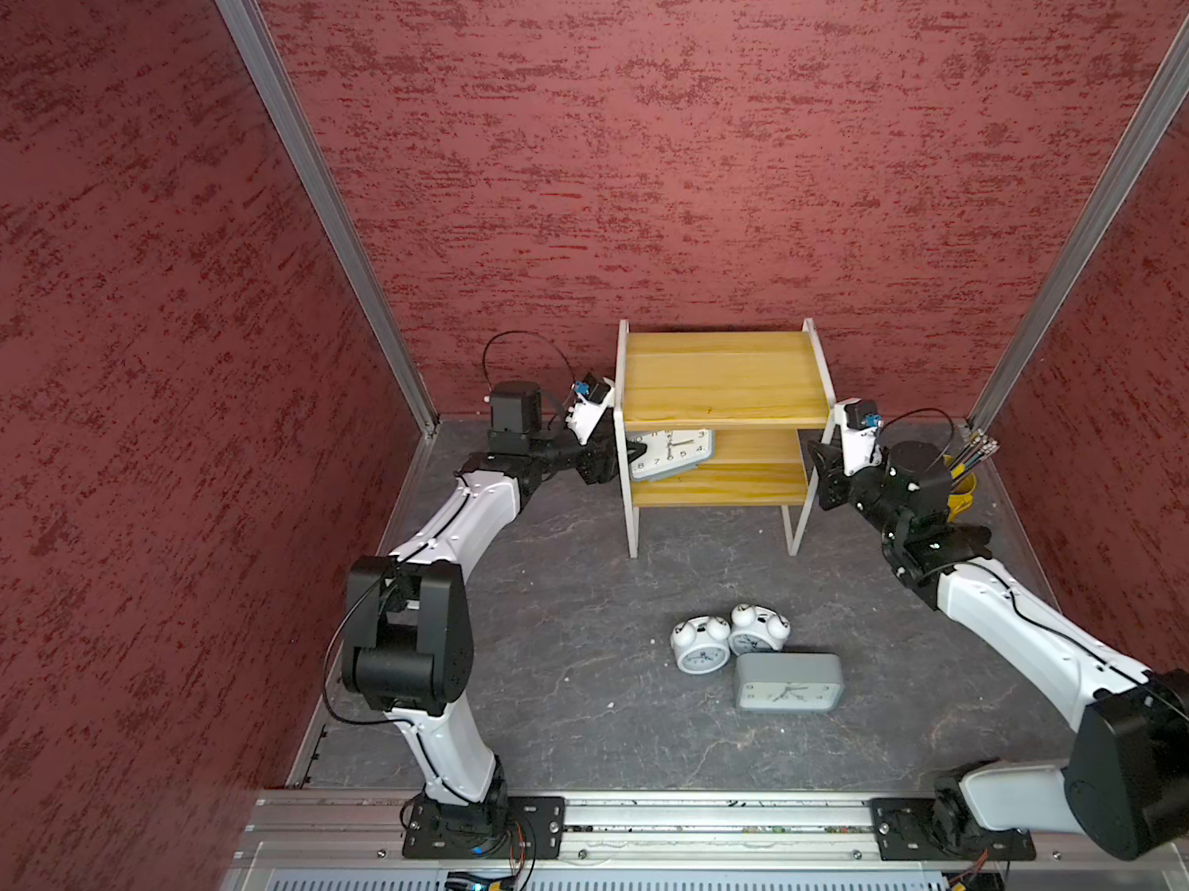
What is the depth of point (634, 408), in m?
0.784
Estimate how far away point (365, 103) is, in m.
0.802
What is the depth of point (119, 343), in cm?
57.7
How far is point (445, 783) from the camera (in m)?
0.604
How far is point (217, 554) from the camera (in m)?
0.701
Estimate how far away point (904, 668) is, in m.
0.899
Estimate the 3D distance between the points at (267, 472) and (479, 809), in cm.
52.5
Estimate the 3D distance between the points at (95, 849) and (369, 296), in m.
0.815
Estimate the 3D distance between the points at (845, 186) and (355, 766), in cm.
110.4
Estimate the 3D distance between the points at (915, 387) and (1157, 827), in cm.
91.2
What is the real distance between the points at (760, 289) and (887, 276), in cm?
22.2
